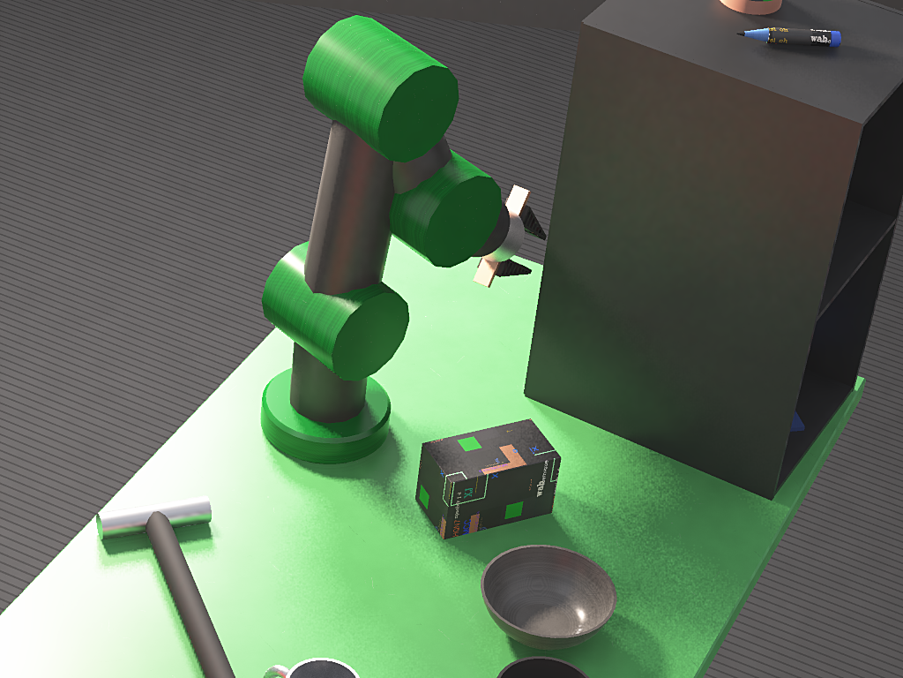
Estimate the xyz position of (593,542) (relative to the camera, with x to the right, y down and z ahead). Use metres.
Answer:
(0.144, 0.205, 2.441)

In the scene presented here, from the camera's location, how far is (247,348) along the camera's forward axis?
4118 millimetres

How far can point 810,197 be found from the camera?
7.613 ft

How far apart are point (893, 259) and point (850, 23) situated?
219.2 centimetres

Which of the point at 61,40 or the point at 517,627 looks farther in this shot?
the point at 61,40

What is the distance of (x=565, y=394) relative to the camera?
259.4cm

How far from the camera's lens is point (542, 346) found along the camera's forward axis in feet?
8.456

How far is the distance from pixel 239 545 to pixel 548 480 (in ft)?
1.045

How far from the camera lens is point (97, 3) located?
16.472 ft

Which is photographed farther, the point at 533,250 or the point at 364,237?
the point at 533,250

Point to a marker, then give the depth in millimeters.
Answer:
(795,36), 2354 millimeters

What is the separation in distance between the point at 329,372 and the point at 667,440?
0.374 metres

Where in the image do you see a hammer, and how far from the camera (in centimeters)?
(175,568), 230.7 centimeters

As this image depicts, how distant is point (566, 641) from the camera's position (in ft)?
7.423

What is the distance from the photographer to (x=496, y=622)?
7.502 feet

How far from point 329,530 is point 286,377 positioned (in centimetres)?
20.9

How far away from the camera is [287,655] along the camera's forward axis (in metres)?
2.263

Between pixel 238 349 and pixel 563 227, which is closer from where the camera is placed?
pixel 563 227

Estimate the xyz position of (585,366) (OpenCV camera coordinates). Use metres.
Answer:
(0.142, 0.029, 2.562)
